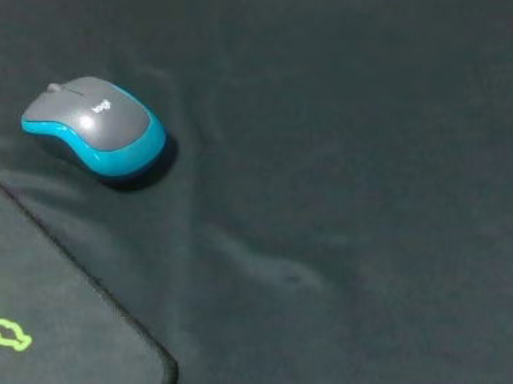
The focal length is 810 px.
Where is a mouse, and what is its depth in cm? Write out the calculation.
Position in the image: (106, 133)
Opposite edges: (46, 89), (149, 166)
Size in the image = √((149 − 46)² + (166 − 89)²) = 129 px
Real size ≈ 8.1 cm
Distance from the camera = focal length × real size ÷ size in the image = 810 × 8.1 ÷ 129 = 50.9 cm
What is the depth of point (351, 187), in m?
0.481
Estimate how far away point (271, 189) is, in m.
0.482
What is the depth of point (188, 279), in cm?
44.0
